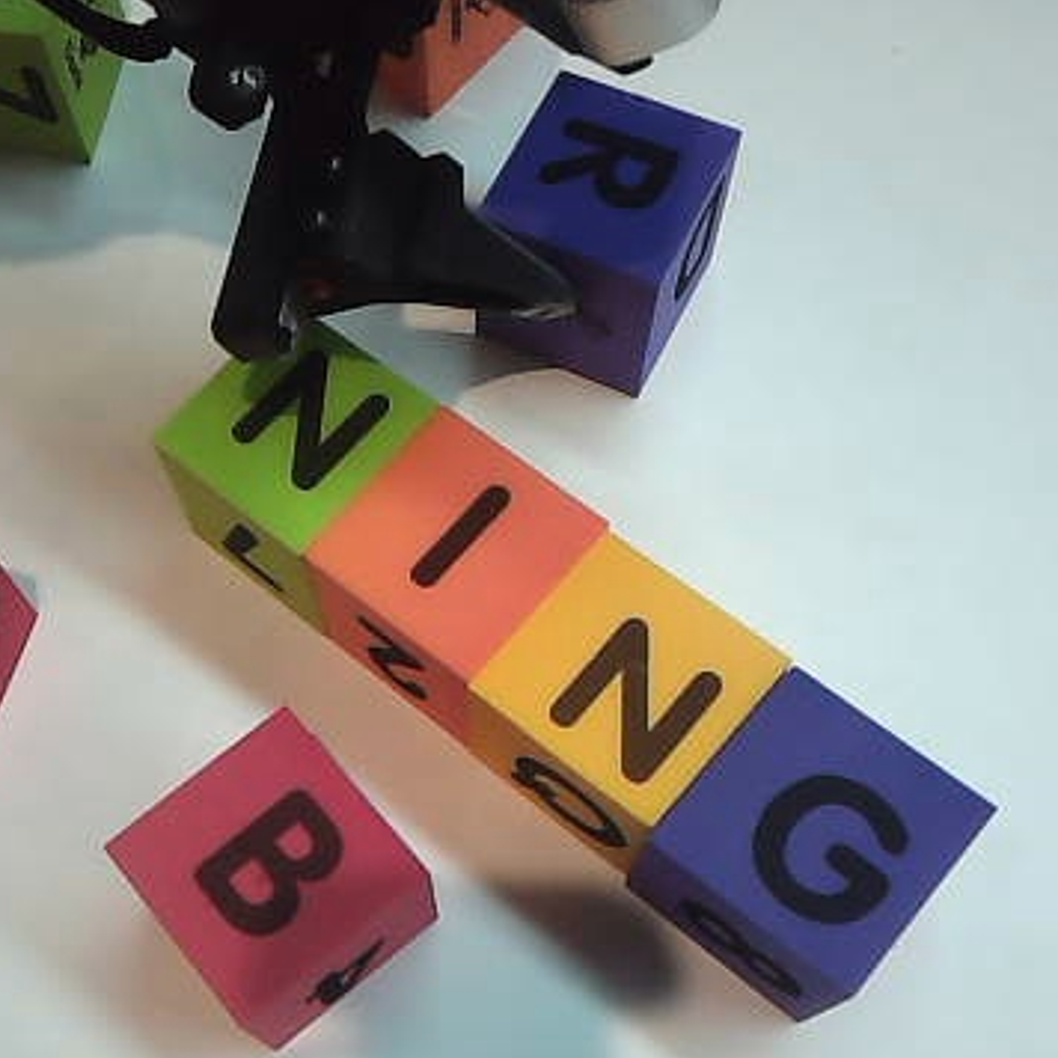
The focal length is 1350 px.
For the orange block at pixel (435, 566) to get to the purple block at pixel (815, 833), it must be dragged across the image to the right.
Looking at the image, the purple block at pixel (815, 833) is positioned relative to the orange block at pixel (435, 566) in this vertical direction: down.
